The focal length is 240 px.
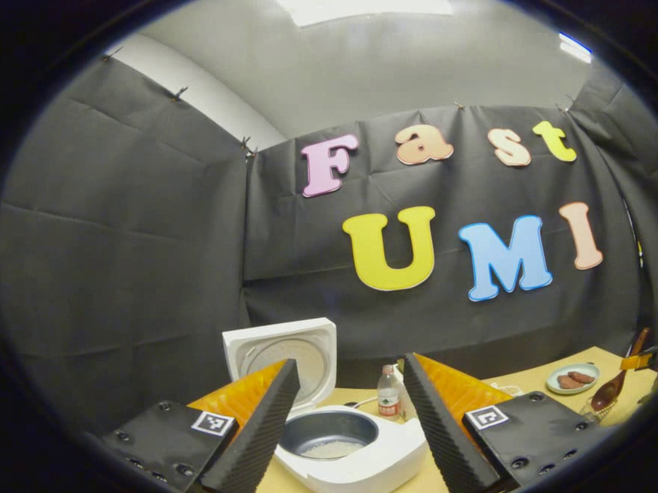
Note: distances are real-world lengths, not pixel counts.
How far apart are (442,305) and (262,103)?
2.995 meters

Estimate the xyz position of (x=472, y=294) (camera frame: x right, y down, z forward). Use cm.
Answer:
(49.6, 18.8, 70.1)

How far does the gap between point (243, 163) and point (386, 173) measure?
2.882 ft

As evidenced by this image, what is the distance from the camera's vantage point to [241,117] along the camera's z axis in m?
2.149

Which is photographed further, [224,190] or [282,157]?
[282,157]

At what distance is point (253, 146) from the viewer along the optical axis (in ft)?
4.689

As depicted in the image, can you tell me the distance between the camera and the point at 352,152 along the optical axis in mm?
1061

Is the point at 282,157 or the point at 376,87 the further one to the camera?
the point at 376,87

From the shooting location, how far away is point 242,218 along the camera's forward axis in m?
1.211

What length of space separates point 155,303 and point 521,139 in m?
1.656

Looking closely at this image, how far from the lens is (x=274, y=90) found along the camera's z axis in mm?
2120

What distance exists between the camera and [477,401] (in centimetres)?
6.7

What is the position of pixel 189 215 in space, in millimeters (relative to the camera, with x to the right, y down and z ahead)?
(-582, -148, 857)

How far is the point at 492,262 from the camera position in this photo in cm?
69.4

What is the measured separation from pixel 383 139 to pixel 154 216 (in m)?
1.045

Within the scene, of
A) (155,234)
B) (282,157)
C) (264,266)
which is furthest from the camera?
(282,157)

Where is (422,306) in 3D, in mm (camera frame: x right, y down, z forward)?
(329, 241, 768)

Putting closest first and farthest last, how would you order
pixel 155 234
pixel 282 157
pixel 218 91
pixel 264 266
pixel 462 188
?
pixel 155 234
pixel 462 188
pixel 264 266
pixel 282 157
pixel 218 91

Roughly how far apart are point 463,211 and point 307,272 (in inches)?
26.80

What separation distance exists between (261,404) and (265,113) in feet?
10.631

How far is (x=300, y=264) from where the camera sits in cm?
99.7

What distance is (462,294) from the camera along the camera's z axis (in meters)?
0.718

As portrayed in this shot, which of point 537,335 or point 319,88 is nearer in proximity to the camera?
point 537,335
